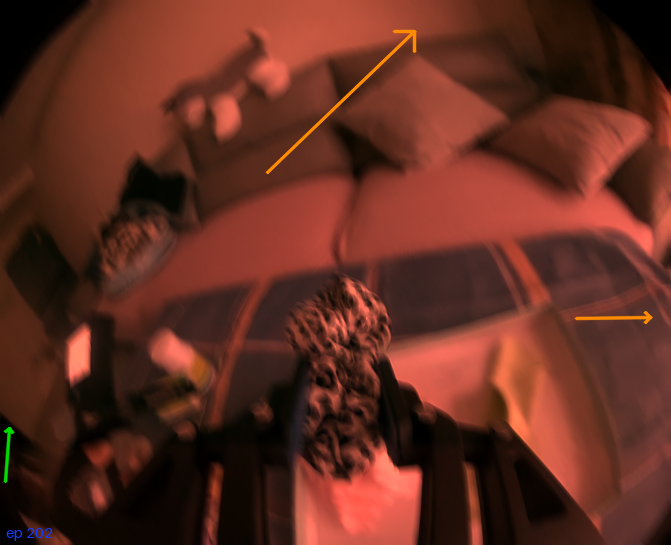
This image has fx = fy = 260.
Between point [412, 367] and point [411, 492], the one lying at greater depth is point [412, 367].
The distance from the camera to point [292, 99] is 0.773 m.
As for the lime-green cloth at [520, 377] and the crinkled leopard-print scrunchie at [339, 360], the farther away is the lime-green cloth.
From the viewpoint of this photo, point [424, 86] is 0.537 m away.
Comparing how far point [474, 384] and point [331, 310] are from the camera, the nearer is point [331, 310].
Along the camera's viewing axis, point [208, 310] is 0.477 m out.
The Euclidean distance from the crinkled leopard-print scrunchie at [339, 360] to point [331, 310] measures 0.024 m.
